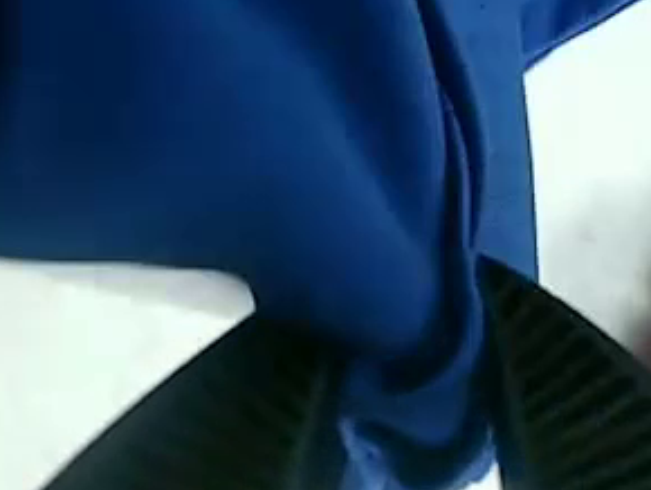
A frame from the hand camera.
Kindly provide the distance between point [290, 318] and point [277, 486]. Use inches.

Estimated: 1.2 in.

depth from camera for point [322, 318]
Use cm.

Close to 12.4 cm.

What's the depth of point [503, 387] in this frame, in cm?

Looks like 11.2 cm.

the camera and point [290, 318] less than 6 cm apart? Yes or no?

no

